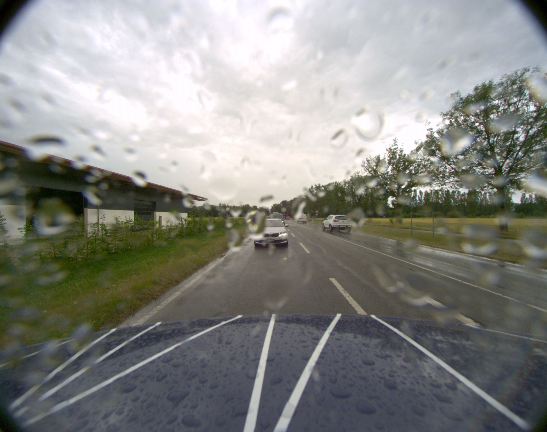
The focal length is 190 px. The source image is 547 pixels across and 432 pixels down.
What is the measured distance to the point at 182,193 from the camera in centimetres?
4404

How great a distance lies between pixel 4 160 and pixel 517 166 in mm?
42064

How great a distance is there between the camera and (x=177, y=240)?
46.6 ft

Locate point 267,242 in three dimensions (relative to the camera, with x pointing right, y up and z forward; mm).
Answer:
(-357, -1203, 9436)

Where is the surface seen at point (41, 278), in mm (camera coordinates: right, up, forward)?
(-7084, -1844, 5843)

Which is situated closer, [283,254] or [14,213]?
[283,254]

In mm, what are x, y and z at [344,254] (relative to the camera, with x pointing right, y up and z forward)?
(2881, -1496, 7957)

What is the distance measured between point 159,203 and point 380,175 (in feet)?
136

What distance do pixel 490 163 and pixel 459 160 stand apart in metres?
3.71

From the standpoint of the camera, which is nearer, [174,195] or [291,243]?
[291,243]

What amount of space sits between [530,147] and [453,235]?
7.68 meters

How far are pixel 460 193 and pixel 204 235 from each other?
24784 mm

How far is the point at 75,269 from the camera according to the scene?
6875 mm

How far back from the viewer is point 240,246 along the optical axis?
1086 cm

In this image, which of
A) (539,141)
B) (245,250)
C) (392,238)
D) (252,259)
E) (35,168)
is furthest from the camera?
(35,168)

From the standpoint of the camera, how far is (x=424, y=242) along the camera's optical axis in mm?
12377

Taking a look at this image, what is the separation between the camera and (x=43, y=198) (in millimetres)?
37874

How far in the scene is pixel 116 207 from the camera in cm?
2877

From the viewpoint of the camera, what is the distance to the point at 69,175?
22172 millimetres

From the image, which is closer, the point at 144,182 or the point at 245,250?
the point at 245,250

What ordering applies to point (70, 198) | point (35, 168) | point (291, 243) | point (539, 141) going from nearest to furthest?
point (291, 243)
point (539, 141)
point (35, 168)
point (70, 198)

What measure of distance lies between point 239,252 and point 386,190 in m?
26.8

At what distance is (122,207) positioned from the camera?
29933mm
